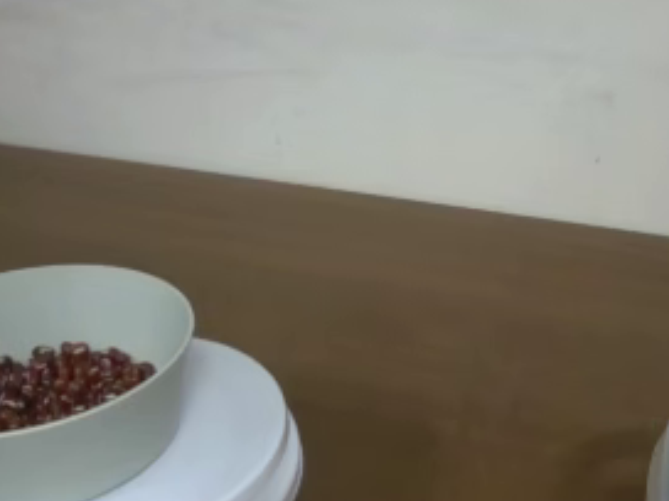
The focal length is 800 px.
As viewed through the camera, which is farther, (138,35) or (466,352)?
(138,35)

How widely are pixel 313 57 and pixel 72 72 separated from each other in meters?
0.232

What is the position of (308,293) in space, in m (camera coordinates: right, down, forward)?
(-0.015, 0.028, 0.523)

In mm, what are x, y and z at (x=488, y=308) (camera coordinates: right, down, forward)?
(99, 37, 499)

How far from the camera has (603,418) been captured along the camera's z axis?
1.281 ft

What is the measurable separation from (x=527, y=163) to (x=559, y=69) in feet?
0.249

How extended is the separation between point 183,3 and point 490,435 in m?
0.454

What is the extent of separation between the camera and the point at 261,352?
46.0 cm

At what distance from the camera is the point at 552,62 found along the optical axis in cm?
57.5

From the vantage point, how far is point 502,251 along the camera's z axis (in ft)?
1.887

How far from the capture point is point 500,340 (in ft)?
1.524

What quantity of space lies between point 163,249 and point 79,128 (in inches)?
9.26

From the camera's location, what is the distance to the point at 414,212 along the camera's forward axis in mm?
641

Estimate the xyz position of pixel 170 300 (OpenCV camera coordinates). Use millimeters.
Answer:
(-68, 22, 355)

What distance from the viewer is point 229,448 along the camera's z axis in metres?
0.327

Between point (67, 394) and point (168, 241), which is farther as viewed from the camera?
point (168, 241)

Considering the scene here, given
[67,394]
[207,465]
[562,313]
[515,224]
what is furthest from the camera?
[515,224]

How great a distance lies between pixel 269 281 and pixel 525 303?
0.553 ft

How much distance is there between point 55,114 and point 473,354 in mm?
495

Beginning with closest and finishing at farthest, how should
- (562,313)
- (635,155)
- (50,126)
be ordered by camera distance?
(562,313), (635,155), (50,126)

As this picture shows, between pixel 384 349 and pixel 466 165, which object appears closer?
pixel 384 349

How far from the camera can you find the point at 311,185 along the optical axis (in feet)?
2.294

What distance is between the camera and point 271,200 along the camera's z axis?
0.672 m
